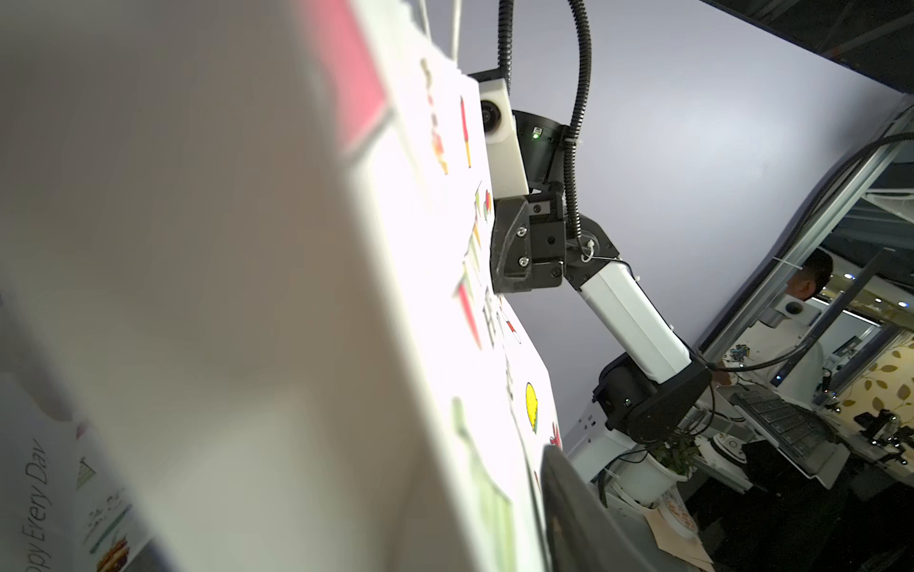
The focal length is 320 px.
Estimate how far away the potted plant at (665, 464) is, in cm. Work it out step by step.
Real size ≈ 20.6 cm
Opposite edges: (624, 492), (695, 445)
Size in pixels = √((695 - 624)² + (492 - 445)²) = 85 px
Distance = focal length · real size / size in pixels = 320 · 20.6 / 85 = 77.6 cm
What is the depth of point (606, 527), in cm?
6.5
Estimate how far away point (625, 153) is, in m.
0.64
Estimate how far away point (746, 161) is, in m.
0.60
